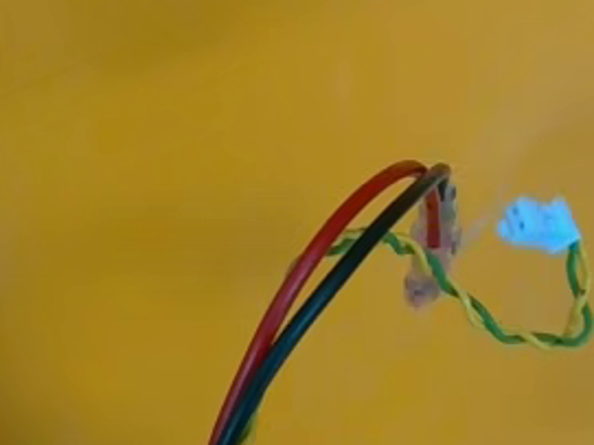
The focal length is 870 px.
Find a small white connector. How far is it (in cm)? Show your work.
Location: (555, 224)
Edge pixels: (498, 225), (575, 225)
Size in the image = 575 − 498 = 77 px
Real size ≈ 1.7 cm
Distance from the camera = focal length × real size ÷ size in the image = 870 × 1.7 ÷ 77 = 19.2 cm
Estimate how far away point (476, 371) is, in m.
0.20
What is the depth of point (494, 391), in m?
0.21
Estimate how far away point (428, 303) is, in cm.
19.6
